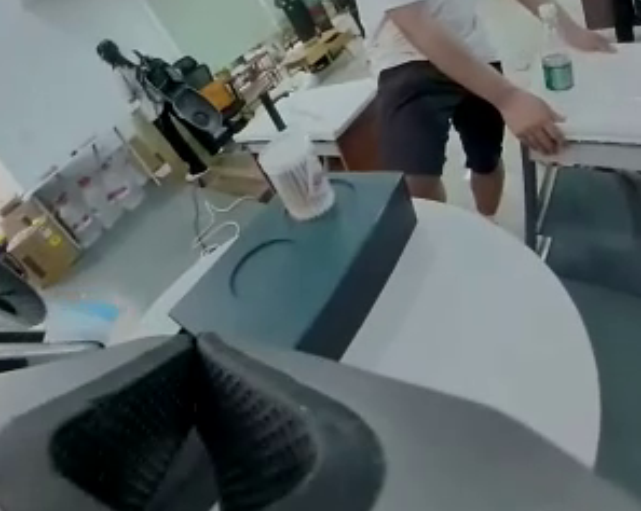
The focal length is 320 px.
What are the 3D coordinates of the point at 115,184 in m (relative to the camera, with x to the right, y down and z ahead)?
(-2.160, -0.705, 3.001)

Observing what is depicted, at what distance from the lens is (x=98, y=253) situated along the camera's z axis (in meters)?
2.706

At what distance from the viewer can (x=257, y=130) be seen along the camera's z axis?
1.594 m

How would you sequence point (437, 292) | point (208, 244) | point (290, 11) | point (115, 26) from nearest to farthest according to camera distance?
1. point (437, 292)
2. point (208, 244)
3. point (115, 26)
4. point (290, 11)

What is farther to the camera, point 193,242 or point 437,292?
point 193,242

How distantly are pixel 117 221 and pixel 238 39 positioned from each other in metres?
3.234

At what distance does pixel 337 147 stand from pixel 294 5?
4322 mm

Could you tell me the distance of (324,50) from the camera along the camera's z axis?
4.233 m

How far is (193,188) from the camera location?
9.533 ft

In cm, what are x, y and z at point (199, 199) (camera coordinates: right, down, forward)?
(-100.4, -45.7, 264.6)

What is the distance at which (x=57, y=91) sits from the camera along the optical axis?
101.61 inches

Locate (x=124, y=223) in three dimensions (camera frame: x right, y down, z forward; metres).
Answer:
(-1.994, -0.269, 2.994)

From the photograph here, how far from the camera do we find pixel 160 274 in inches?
80.93

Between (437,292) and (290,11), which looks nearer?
(437,292)

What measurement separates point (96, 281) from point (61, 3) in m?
3.326

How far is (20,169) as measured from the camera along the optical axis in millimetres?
2583

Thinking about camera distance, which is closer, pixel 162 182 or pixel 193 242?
pixel 193 242

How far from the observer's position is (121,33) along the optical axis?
2.873 metres

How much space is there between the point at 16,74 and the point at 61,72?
1.800 ft

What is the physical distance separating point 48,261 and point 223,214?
78.40 inches

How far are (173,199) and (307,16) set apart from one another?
360.8 centimetres

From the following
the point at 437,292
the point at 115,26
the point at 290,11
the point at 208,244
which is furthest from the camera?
the point at 290,11

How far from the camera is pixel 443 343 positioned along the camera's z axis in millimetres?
333
